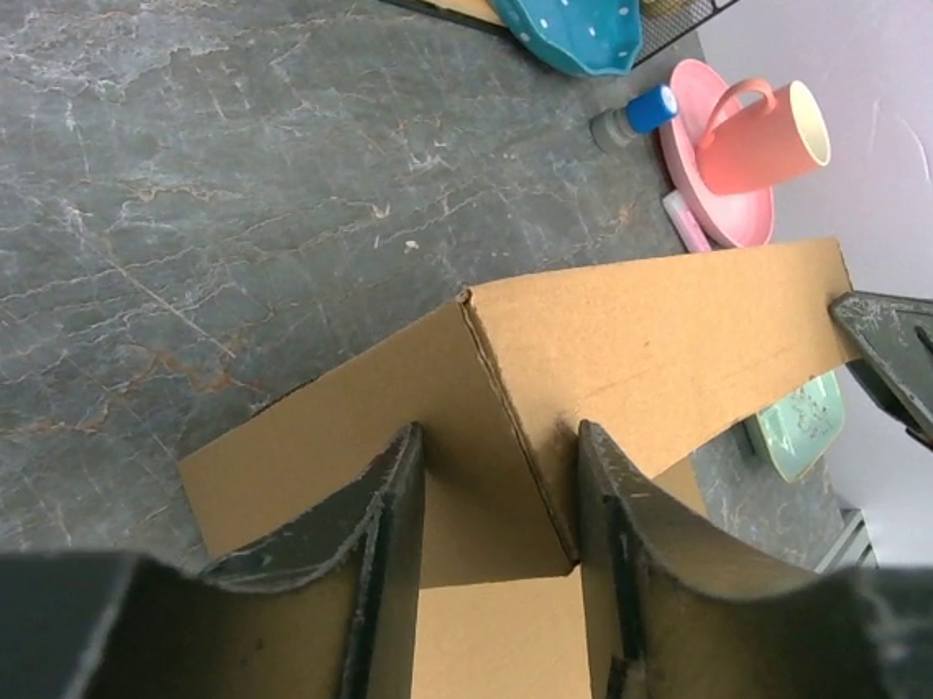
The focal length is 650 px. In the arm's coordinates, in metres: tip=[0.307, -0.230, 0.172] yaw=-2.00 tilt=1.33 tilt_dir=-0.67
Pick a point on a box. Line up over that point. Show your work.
Box: at (662, 348)
Where the gripper would land: (502, 439)
Offset right in the picture: about 0.046 m
Offset up in the picture: about 0.030 m
Picture right, in the arm's axes = (cos(yaw), sin(yaw)) = (cos(-2.00), sin(-2.00)) = (-0.416, -0.909)
Picture up, in the arm's axes = (-sin(yaw), cos(yaw)) = (0.909, -0.416)
Move = offset right * picture right + offset up * picture up = 0.046 * (-0.416, -0.909) + 0.030 * (0.909, -0.416) = (0.008, -0.054) m
New position = tip + move = (0.307, -0.230) + (0.008, -0.054) = (0.315, -0.284) m
Distance to move = sqrt(0.008^2 + (-0.054)^2) = 0.055 m
Lined up before the move (within 0.02 m)? 0.055 >= 0.02, so no
